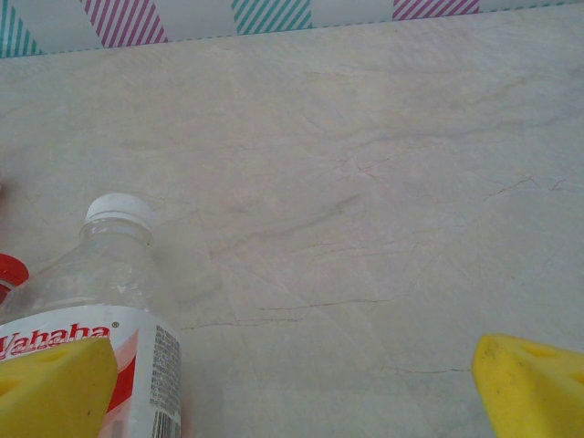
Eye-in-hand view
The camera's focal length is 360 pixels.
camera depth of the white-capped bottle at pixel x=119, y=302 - 5.2 inches.
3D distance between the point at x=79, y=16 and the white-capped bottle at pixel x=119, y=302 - 17.2 inches.
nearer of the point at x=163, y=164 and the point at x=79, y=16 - The point at x=163, y=164.
